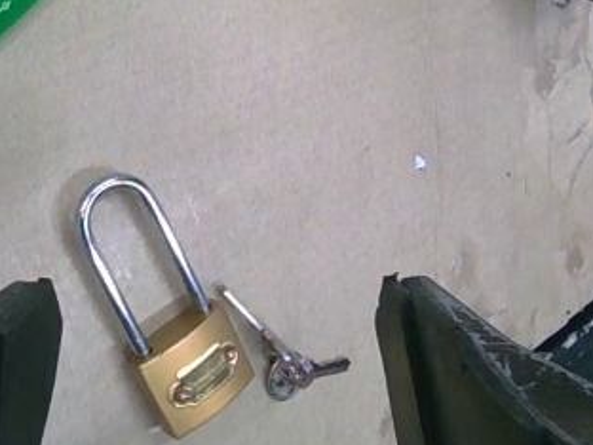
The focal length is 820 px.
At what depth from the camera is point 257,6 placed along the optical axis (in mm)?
237

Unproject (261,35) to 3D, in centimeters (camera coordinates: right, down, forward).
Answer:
(-1.1, -5.6, 23.9)

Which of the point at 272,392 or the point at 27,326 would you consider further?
the point at 272,392

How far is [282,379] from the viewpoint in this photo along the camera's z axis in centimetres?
25.6

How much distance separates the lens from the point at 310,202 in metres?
0.258

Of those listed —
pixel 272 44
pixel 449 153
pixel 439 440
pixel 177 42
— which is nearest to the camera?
pixel 439 440

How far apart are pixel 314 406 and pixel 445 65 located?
126mm

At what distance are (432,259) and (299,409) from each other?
74 millimetres

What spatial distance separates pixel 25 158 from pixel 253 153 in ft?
0.228

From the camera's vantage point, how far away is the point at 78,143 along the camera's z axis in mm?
207

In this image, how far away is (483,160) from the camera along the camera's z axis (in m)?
0.310

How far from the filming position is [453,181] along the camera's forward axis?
301 mm

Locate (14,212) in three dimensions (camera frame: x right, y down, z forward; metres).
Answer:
(-0.069, -0.003, 0.198)

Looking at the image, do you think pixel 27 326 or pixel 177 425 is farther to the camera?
pixel 177 425

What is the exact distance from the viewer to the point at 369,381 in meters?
0.283

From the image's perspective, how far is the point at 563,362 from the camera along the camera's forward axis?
351 millimetres

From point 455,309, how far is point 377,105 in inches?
6.10

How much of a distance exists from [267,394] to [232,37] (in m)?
0.109

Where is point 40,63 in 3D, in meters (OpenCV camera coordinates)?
(-0.064, -0.039, 0.198)

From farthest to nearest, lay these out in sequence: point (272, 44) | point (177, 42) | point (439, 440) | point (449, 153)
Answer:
1. point (449, 153)
2. point (272, 44)
3. point (177, 42)
4. point (439, 440)

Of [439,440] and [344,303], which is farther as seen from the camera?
[344,303]

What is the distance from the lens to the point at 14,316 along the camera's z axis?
0.122 metres

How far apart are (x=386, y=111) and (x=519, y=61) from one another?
7.5 cm
